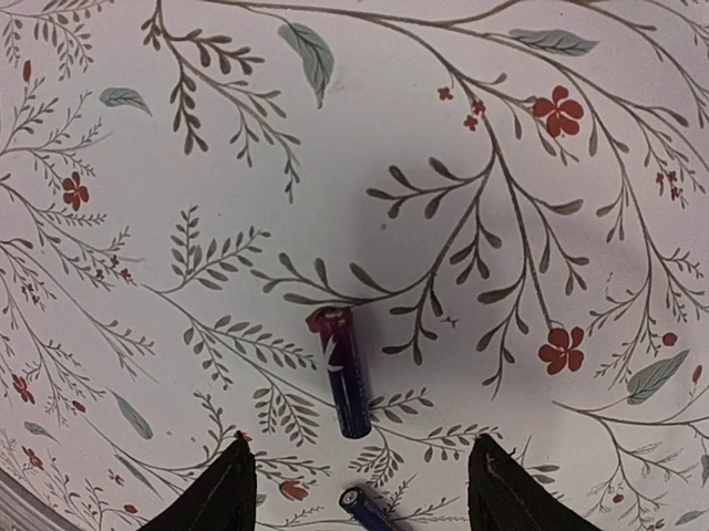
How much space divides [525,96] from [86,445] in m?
0.236

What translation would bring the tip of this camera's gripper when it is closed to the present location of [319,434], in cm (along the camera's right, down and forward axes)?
(-1.4, 0.8, 3.1)

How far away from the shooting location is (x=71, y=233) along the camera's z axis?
114 mm

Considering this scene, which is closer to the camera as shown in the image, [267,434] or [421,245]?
[421,245]

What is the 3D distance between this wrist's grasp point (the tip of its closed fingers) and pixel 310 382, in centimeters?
3.3

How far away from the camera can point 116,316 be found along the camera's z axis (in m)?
0.120

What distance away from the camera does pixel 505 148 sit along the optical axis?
9.7 cm

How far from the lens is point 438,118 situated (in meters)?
0.097

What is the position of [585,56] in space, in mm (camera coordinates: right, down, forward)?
(69, -62, 88)

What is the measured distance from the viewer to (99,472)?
0.146m

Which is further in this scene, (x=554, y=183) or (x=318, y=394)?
(x=318, y=394)

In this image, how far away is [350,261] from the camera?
0.109 meters

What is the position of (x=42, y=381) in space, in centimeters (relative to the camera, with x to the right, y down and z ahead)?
(-15.4, 5.8, 13.5)

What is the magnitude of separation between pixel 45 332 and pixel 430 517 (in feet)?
0.610

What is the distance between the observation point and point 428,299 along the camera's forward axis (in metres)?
0.110

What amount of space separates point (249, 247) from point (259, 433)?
0.229ft

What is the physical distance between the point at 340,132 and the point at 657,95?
0.105 m

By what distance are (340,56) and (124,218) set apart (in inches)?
3.41

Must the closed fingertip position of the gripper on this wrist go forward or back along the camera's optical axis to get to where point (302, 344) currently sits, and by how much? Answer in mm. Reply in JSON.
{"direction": "forward", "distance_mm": 23}

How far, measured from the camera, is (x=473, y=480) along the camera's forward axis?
8.7cm

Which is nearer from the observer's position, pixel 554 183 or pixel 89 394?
pixel 554 183

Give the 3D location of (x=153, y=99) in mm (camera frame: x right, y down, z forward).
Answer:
(-64, -52, 101)

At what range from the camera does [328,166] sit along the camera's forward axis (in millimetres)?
103

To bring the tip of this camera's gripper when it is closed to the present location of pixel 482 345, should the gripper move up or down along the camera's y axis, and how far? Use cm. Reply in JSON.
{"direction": "up", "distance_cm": 2.6}

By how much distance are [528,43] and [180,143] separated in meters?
0.109
